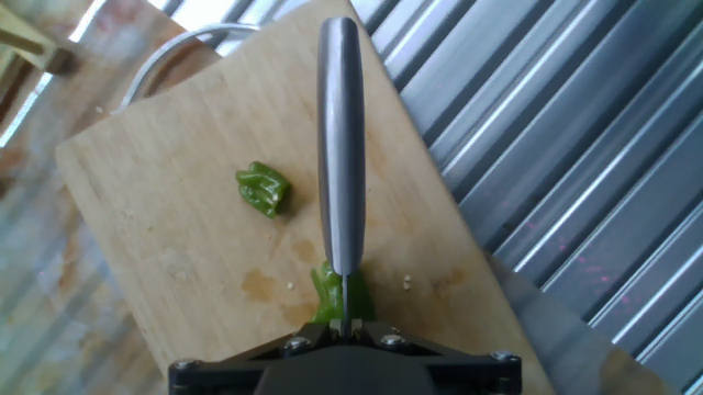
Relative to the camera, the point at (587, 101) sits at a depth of 32.9 centimetres.
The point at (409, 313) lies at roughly 32.9 centimetres from the camera.
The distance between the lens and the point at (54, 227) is 37.3 centimetres.
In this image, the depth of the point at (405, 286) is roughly 32.9 centimetres.
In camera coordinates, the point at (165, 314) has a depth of 34.9 centimetres.
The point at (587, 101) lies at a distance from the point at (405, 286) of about 17.1 centimetres.
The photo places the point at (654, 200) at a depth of 32.8 centimetres.
